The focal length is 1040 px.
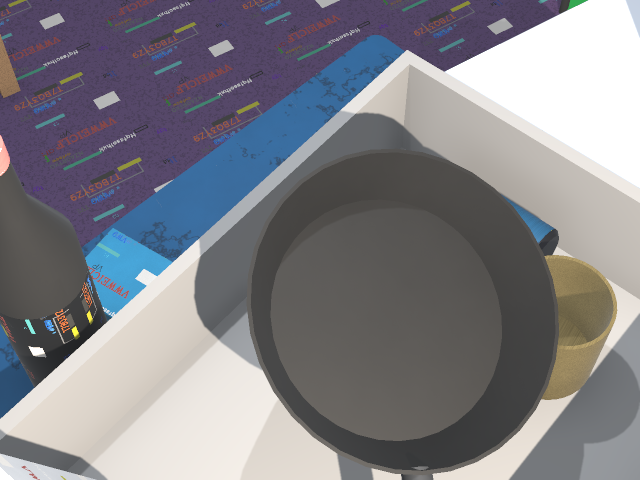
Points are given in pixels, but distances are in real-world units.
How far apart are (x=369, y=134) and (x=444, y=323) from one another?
0.723 feet

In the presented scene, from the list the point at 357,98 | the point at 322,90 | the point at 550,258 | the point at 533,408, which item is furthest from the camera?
the point at 322,90

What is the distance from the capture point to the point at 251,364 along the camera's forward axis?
89.4 cm

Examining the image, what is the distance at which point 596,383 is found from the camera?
0.88 meters

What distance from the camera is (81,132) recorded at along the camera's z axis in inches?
82.84

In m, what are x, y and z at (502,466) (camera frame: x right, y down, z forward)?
(0.147, 0.183, 0.842)

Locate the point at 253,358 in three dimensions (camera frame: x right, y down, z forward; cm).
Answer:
(-5.7, 10.2, 89.8)

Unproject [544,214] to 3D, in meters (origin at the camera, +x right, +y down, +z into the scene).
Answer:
(0.202, -0.023, 0.940)

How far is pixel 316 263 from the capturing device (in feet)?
2.58

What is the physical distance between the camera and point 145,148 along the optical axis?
2.08 m

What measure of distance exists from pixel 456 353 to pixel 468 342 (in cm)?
1.4

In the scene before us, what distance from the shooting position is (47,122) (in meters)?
2.12

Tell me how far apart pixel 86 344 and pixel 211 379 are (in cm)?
14.5

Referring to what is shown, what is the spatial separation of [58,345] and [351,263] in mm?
230

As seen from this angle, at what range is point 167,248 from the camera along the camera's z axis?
964 millimetres

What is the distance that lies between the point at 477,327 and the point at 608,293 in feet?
0.37

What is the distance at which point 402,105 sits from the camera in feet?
3.18

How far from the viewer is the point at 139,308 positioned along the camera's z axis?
2.594 ft

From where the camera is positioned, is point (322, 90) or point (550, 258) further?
point (322, 90)

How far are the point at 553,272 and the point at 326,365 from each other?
0.22 meters

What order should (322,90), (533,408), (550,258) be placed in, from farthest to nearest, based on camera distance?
(322,90) > (550,258) > (533,408)

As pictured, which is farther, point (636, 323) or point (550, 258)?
point (636, 323)

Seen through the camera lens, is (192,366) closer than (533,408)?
No
